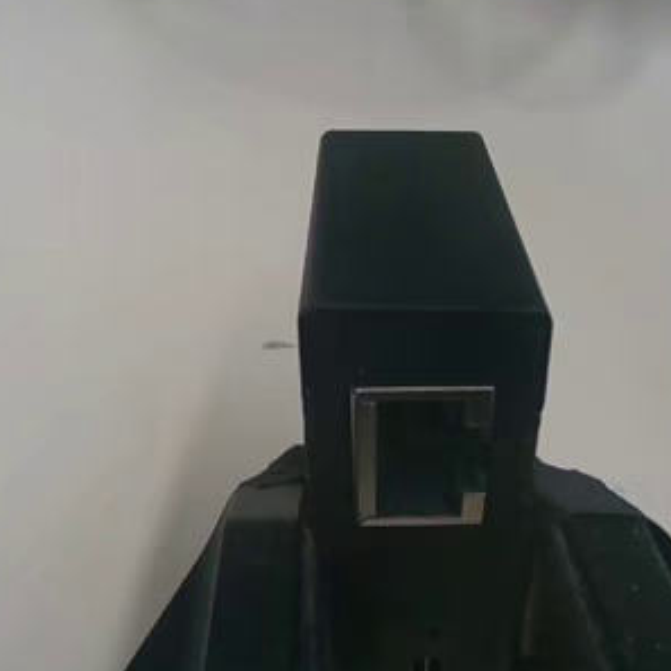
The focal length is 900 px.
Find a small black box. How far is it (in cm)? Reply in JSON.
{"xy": [419, 349], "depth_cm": 7.1}
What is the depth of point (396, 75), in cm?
26.7
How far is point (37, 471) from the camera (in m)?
0.165
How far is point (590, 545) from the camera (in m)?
0.073
